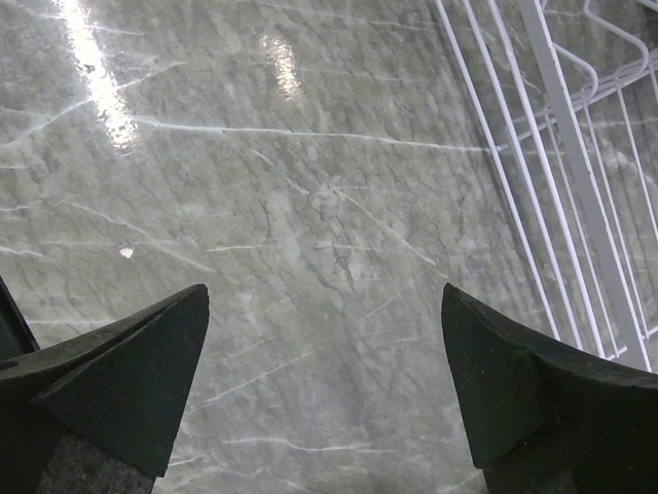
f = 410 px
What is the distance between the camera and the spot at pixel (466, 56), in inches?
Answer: 10.9in
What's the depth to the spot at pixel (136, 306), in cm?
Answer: 26.1cm
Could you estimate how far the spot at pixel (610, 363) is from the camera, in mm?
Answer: 79mm
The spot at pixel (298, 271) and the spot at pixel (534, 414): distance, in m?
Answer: 0.211m
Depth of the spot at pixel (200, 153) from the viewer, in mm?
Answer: 254mm
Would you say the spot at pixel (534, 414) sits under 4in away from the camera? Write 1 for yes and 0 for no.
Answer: 1
